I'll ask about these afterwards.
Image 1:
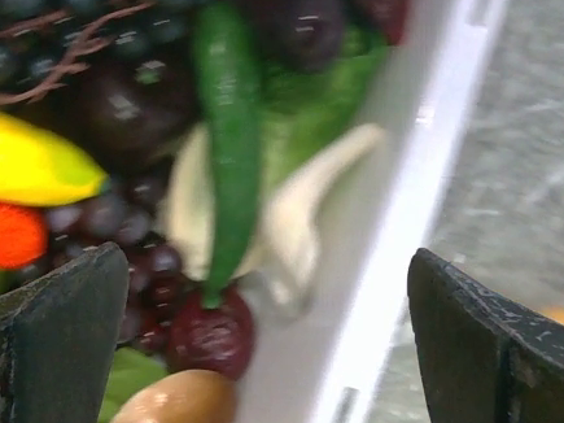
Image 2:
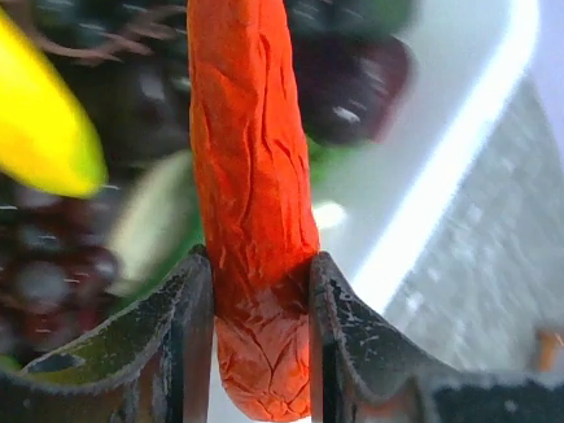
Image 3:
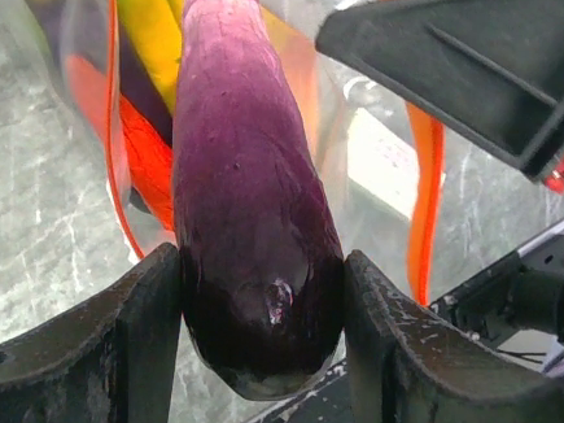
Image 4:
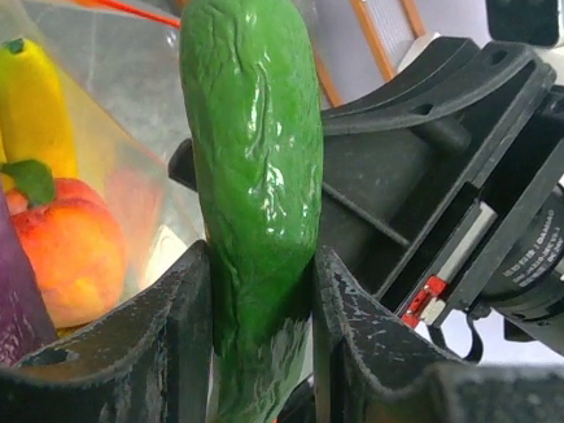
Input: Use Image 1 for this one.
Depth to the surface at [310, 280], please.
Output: The camera is 27.9 cm from the surface at [310, 280].
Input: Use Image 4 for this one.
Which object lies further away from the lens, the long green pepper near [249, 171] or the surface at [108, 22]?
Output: It's the surface at [108, 22].
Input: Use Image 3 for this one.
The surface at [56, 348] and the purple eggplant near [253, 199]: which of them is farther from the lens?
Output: That would be the purple eggplant near [253, 199].
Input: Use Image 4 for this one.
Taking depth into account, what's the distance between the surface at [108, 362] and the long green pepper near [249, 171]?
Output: Just about 5.4 cm.
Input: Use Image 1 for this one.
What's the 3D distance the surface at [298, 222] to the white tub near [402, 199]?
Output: Somewhere around 5.6 cm.
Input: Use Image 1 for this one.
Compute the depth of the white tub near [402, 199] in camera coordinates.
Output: About 24.3 cm from the camera.
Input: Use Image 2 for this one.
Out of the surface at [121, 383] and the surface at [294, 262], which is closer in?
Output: The surface at [121, 383], by the look of it.
